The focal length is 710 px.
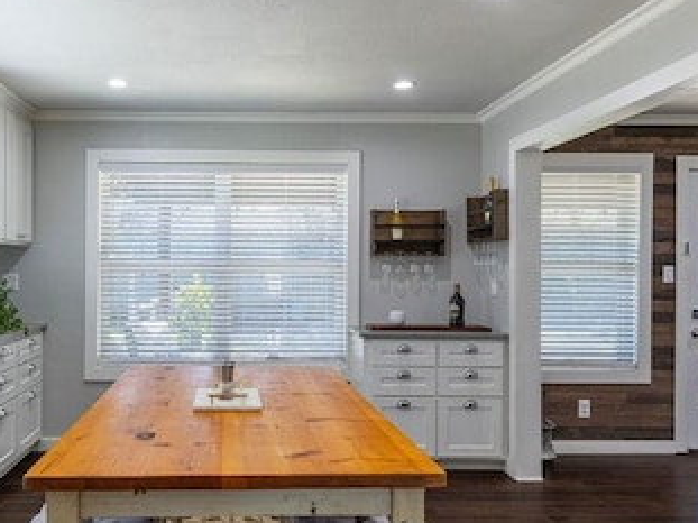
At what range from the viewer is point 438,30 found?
347 centimetres

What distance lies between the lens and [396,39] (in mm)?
3564

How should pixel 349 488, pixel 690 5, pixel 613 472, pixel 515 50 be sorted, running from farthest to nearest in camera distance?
pixel 613 472
pixel 515 50
pixel 690 5
pixel 349 488

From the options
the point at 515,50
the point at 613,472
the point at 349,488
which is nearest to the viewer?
the point at 349,488

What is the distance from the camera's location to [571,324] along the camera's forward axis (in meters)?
5.41

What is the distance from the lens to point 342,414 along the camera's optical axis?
8.44 ft

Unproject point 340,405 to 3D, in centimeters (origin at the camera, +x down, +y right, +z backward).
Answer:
(55, -5, -274)

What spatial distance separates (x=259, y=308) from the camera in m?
5.14

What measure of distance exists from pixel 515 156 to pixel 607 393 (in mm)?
1922

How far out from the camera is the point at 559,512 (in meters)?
4.07

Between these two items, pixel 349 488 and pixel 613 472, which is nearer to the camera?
pixel 349 488

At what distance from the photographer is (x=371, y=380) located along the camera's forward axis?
4740 mm

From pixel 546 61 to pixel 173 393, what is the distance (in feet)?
8.94

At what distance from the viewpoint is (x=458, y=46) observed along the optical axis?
374 cm

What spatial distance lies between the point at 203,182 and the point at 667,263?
3388 millimetres

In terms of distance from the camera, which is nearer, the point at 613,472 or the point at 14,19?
the point at 14,19

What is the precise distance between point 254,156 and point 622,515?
10.5ft

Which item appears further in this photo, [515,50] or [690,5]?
[515,50]

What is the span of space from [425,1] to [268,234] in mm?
2448

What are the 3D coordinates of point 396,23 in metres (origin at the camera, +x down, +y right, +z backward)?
(-1.09, 0.20, -3.33)

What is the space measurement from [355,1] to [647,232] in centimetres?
331

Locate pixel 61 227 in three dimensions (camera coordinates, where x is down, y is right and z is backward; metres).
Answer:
(-0.24, -2.08, -4.87)

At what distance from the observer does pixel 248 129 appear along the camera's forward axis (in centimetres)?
512
